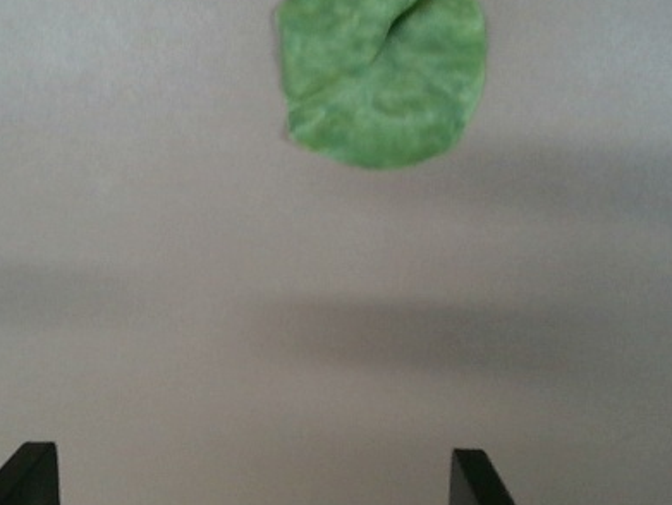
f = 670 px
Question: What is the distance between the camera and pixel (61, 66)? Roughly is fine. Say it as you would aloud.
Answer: thirty-two centimetres

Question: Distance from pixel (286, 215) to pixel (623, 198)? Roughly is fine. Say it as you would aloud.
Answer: seventeen centimetres

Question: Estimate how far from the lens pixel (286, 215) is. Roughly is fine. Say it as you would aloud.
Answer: thirty-four centimetres

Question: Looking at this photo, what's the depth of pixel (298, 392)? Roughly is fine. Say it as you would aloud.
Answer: thirty-seven centimetres

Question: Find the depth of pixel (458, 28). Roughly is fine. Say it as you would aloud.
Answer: thirty-one centimetres

